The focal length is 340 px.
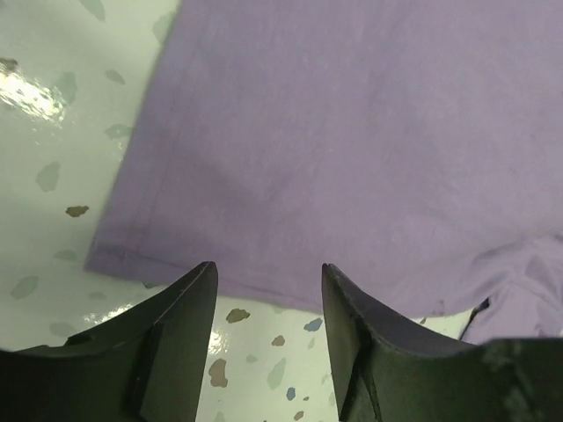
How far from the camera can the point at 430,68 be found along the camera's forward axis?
0.284 m

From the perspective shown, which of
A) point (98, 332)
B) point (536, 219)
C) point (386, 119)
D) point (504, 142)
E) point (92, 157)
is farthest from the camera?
point (536, 219)

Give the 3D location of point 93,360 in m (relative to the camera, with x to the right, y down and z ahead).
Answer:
(-0.030, 0.023, 0.052)

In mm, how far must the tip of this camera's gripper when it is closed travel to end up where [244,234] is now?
60

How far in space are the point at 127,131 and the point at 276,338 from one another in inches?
6.03

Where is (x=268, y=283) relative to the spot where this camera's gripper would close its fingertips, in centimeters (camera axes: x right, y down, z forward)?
(-0.4, 2.0, 6.9)

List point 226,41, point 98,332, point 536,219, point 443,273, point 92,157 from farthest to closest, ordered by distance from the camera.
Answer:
1. point 536,219
2. point 443,273
3. point 226,41
4. point 92,157
5. point 98,332

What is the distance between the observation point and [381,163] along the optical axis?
0.262 m

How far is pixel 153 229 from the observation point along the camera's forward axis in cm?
17.5

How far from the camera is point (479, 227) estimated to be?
352 millimetres

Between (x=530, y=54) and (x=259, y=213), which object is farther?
(x=530, y=54)

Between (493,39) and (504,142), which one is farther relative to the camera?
(504,142)

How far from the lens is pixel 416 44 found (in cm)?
27.2

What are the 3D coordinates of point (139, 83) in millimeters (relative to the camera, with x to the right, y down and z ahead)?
(-72, -63, 165)

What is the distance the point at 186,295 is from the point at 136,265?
0.273 feet

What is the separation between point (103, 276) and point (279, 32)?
16.7 centimetres

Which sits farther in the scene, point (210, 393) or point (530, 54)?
point (530, 54)

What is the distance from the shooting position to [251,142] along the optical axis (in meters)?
0.201

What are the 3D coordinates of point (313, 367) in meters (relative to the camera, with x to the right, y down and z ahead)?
(0.019, 0.110, 0.245)

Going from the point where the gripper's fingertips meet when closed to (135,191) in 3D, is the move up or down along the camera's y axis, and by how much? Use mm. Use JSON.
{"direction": "up", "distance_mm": 36}

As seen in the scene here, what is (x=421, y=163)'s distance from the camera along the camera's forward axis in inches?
11.42

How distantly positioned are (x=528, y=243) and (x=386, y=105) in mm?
299

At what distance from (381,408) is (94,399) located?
2.00 inches

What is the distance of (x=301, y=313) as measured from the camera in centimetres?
23.4

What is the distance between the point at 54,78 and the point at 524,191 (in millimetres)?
454

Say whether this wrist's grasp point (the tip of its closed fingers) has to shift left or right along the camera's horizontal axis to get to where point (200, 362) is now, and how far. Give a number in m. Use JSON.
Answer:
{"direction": "left", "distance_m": 0.022}

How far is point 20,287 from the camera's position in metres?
0.147
